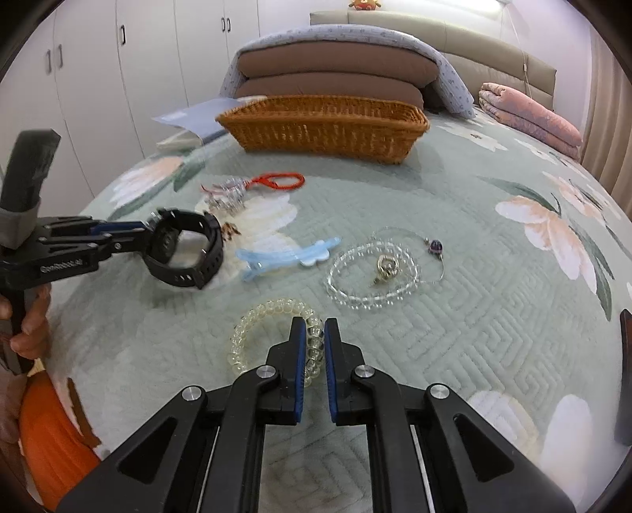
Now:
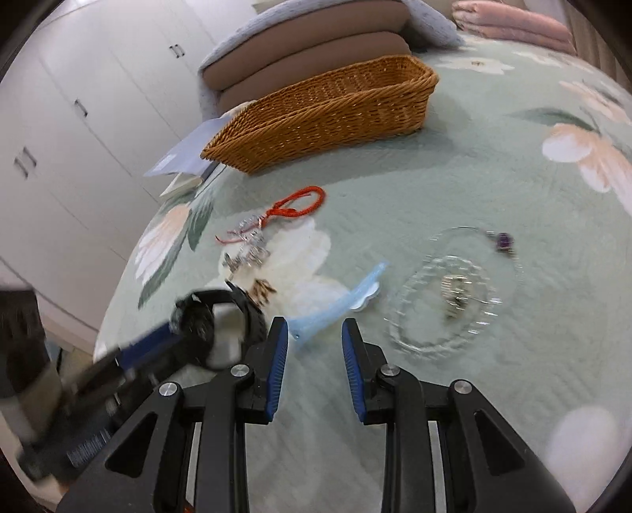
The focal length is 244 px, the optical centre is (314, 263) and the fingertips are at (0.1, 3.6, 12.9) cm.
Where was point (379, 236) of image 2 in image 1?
[337, 219]
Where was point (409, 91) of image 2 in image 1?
[400, 128]
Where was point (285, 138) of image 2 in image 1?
[289, 131]
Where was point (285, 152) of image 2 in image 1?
[284, 143]
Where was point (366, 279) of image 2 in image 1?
[318, 245]
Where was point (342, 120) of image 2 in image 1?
[340, 134]
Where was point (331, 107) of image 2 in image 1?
[336, 120]
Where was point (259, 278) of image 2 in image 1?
[229, 222]
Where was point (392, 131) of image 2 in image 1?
[375, 156]
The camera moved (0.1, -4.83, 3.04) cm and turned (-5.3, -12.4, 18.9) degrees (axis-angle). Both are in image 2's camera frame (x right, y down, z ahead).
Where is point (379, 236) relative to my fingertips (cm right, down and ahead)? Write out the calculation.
Same point in image 1: (337, 219)
Lens distortion: small
Without the rotation = (337, 219) rotated by (5.3, 12.4, -18.9) degrees = (372, 179)
Parallax in y = 179 - 236 = -57 px
Pixels from centre = 179 - 263 = -84 px
Depth = (focal length × move down - pixels from centre × move ahead) / parallax = (244 × (-4.83) - (-84) × 3.04) / (-57) = (-1178.52 - (-255.36)) / (-57) = -923.16 / (-57) = 16.2 cm
Right of the camera = (x - centre x) × depth / focal length = (379 - 314) × 16.2 / 244 = 4.3 cm
Down from the camera = (y - centre y) × depth / focal length = (236 - 263) × 16.2 / 244 = -1.8 cm
From the fingertips = (right, down, depth) - fingertips = (4.3, -1.8, 16.2) - (0.1, 3.6, 12.9) = (4.2, -5.4, 3.3) cm
If I closed now, would that point be between the fingertips? no
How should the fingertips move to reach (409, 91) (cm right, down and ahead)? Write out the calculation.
Same point in image 1: (400, 128)
Lens distortion: too large to triangulate
Estimated depth ≈ 15.8 cm
Right of the camera ≈ 8.1 cm
Down from the camera ≈ -14.7 cm
From the fingertips = (right, down, depth) - fingertips = (8.1, -14.7, 15.8) - (0.1, 3.6, 12.9) = (8.0, -18.3, 2.9) cm
If I closed now, would that point be between the fingertips? no
